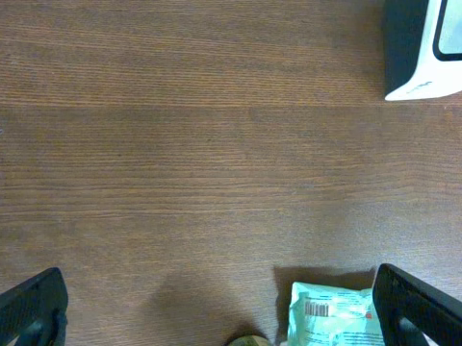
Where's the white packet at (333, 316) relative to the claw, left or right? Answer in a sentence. To center on the white packet at (333, 316), the arm must translate right.
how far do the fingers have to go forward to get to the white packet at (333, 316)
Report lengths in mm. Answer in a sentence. In the pointing direction, the distance still to close between the jaws and the white packet at (333, 316) is 142 millimeters.
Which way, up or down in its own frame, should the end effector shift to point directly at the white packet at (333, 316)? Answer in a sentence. To aim directly at the white packet at (333, 316), the end effector must shift, in its own frame, down.
